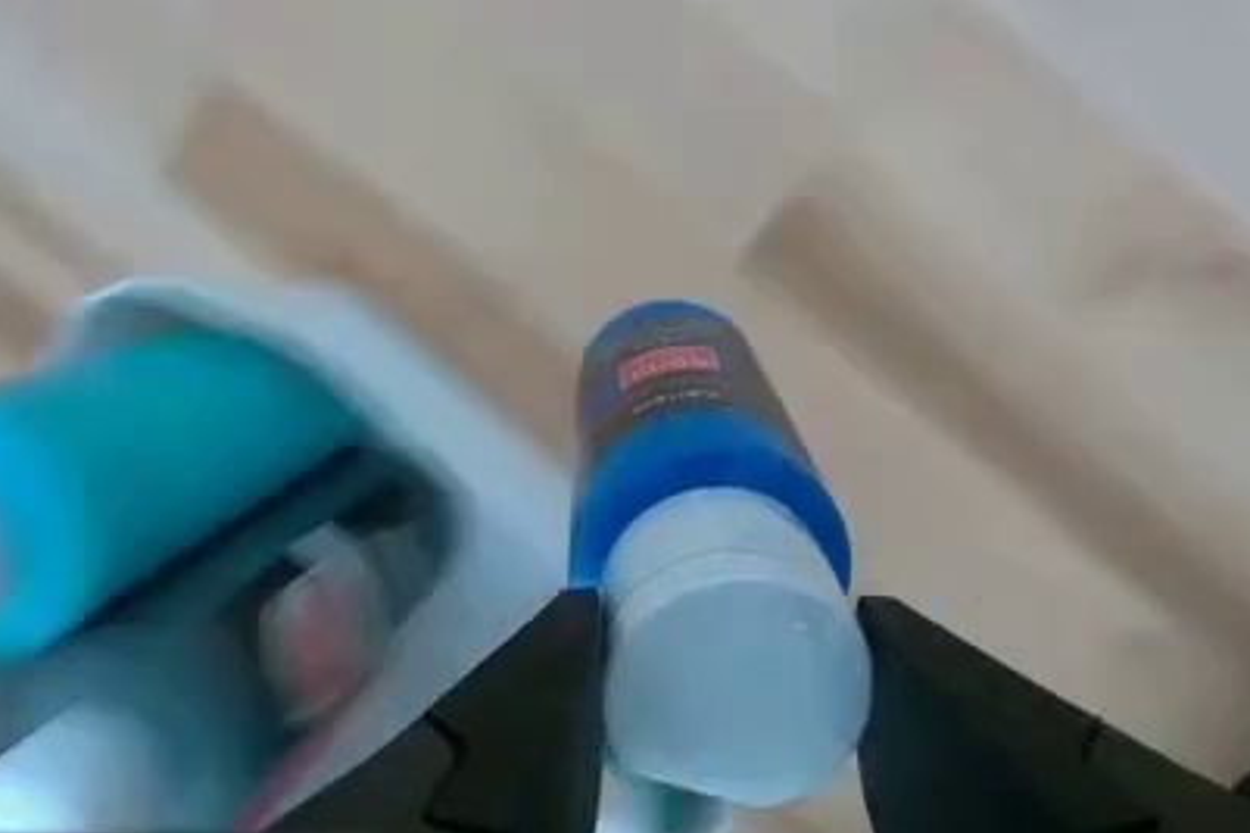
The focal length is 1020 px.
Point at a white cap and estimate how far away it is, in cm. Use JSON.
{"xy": [740, 647], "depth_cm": 9.7}
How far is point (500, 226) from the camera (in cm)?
28.9
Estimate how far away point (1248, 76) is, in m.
0.247
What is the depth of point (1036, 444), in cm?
28.2
